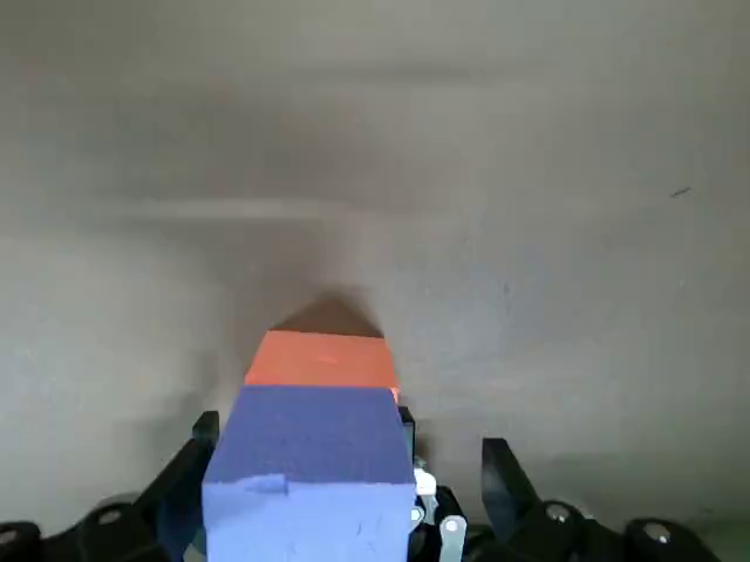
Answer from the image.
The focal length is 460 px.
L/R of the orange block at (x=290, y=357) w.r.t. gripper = Left.
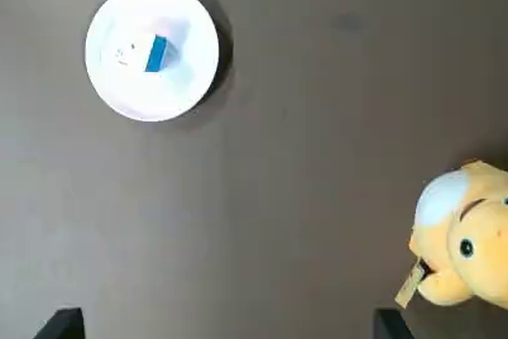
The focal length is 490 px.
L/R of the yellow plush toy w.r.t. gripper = Right.
